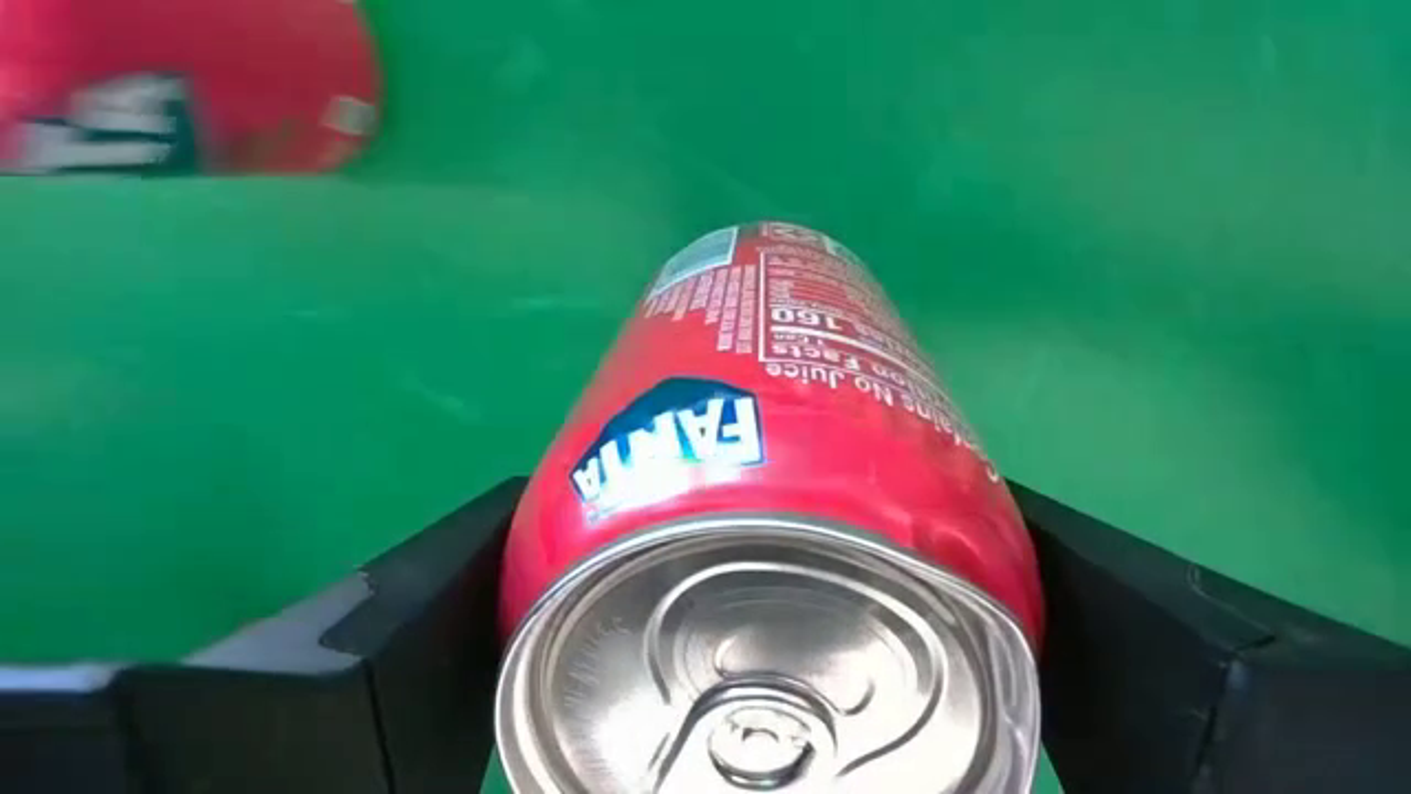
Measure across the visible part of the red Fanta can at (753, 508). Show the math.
Physical size ≈ 5.6 cm
Opposite edges: (519, 508), (1015, 508)
Size in the image = 1015 - 519 = 496 px
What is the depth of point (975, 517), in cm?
7.4
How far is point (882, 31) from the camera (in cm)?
19.7
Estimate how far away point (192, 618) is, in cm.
32.3
